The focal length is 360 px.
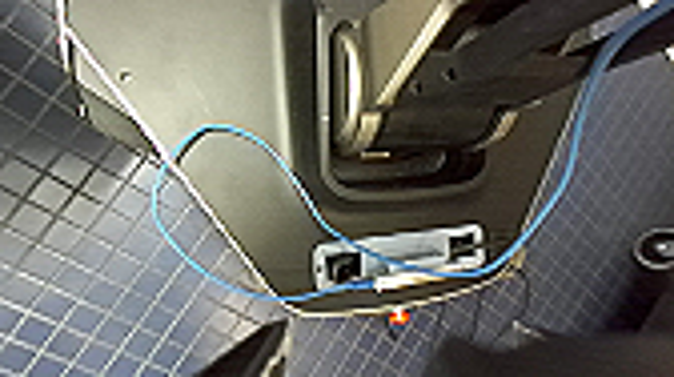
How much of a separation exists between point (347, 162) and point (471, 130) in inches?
5.73

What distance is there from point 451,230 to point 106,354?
0.630m

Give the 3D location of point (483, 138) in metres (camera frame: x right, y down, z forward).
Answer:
(0.159, -0.063, 0.378)

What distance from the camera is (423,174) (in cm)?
46.6

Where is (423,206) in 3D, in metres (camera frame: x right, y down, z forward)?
(0.107, 0.010, 0.422)

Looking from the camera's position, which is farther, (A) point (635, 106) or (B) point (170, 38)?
(A) point (635, 106)

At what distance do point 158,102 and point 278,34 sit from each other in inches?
5.38

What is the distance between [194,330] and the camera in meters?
0.681

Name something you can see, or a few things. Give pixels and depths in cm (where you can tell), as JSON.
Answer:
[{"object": "thin blue cable", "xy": [214, 130]}, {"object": "dark blue tiled floor", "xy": [82, 250], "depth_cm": 60.2}]

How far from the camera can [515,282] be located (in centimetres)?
94.8

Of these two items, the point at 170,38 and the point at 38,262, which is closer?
the point at 170,38

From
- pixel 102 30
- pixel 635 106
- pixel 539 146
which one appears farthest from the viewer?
pixel 635 106

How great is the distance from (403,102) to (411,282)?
19.2cm

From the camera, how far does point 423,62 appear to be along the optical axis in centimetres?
27.1

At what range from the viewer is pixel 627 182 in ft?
3.424

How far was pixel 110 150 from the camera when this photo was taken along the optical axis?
23.45 inches

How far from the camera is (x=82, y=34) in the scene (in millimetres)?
312

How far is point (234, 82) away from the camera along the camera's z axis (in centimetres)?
35.5
